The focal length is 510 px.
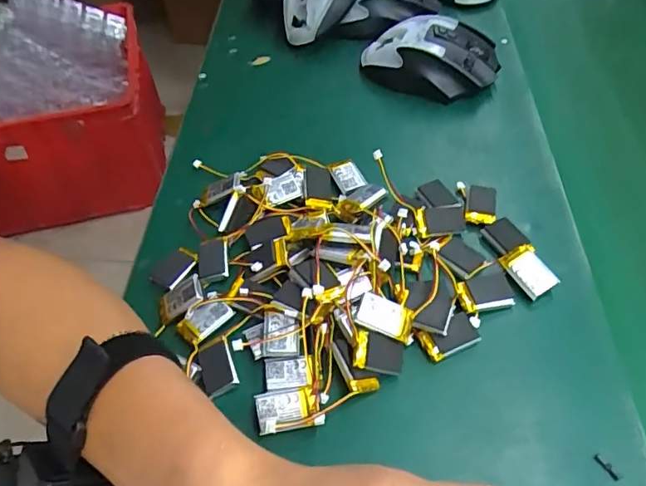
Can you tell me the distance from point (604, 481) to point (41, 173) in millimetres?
1396

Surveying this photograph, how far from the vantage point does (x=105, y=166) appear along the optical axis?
1.302 m

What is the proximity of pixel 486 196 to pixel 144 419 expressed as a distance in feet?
0.867

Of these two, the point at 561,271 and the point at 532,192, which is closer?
the point at 561,271

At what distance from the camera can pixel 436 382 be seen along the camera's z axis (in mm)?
286

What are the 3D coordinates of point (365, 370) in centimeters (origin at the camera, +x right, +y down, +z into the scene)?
(2.3, 6.9, 27.5)

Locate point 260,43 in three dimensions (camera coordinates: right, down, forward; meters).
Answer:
(-0.062, -0.198, 0.506)

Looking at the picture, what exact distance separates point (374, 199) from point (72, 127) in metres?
1.115

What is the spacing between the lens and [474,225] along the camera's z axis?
1.147ft

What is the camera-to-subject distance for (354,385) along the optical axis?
0.898ft

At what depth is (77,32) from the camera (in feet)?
4.128

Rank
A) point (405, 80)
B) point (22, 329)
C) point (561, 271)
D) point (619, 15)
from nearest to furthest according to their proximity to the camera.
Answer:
point (22, 329)
point (561, 271)
point (405, 80)
point (619, 15)

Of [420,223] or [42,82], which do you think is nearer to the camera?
[420,223]

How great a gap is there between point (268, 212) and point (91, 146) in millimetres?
1068

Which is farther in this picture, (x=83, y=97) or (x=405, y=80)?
(x=83, y=97)

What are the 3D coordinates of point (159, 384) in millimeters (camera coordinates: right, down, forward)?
(-72, 62, 221)

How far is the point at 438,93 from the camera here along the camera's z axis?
0.441 metres

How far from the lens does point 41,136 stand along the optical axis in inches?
47.55

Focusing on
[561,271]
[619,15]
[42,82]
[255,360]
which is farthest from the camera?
[42,82]

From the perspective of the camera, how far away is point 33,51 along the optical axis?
1258mm

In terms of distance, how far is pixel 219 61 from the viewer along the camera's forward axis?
0.505 meters

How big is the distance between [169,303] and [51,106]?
1.177 m

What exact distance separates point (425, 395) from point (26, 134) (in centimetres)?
123.9
